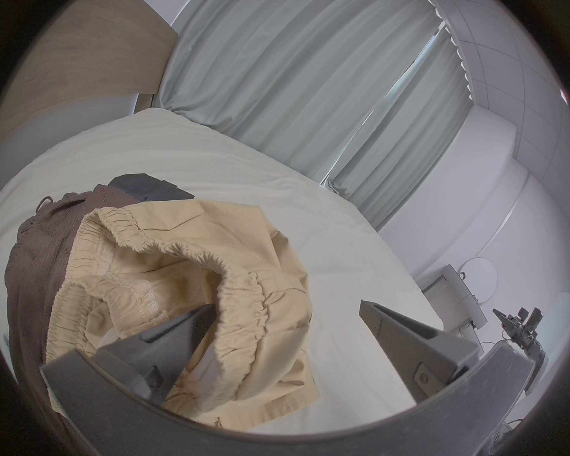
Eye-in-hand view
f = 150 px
(1) Depth order question: does the spot at (391,242) come after the spot at (361,346) going away from the camera?
[a] Yes
[b] No
Solution: a
(2) I want to know how far the spot at (322,300) is from the spot at (361,346).
[a] 8.4 inches
[b] 2.1 inches
[c] 5.3 inches
[d] 3.4 inches
Solution: c
(3) Which is the more faraway one, the spot at (331,128) or the spot at (289,112)?
[a] the spot at (331,128)
[b] the spot at (289,112)
Solution: a
(4) Can you estimate how far the spot at (402,129) is from the spot at (289,112)?
[a] 23.3 inches
[b] 12.3 inches
[c] 44.0 inches
Solution: c
